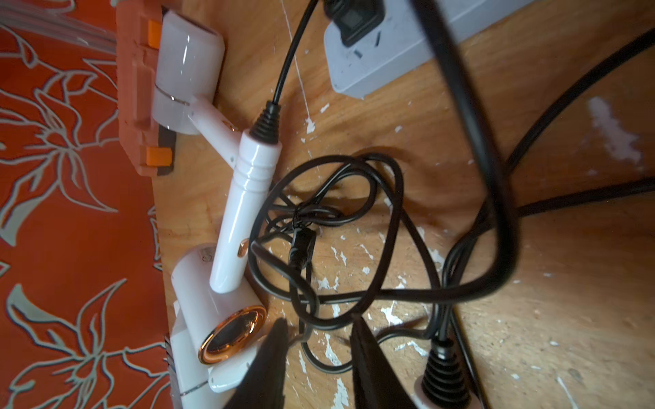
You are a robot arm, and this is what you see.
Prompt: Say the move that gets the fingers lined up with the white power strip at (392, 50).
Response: 1.5in to the right / 3.9in up

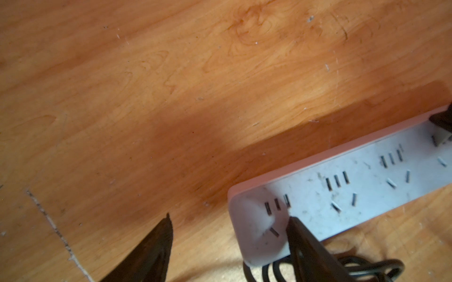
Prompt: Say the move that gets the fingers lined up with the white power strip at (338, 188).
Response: 2.7in to the right / 0.6in up

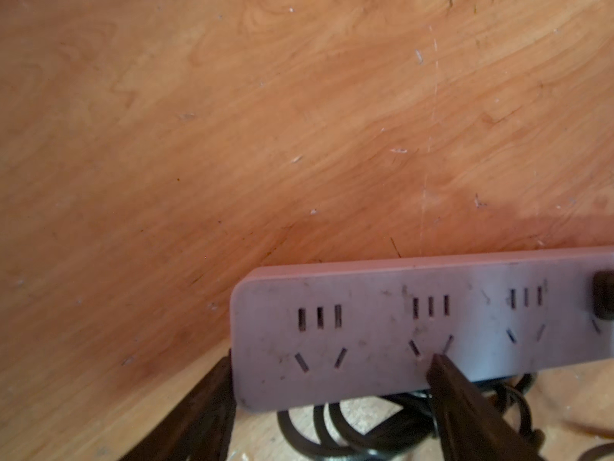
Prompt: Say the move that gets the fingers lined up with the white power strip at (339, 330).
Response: 0.1in to the right / 0.7in up

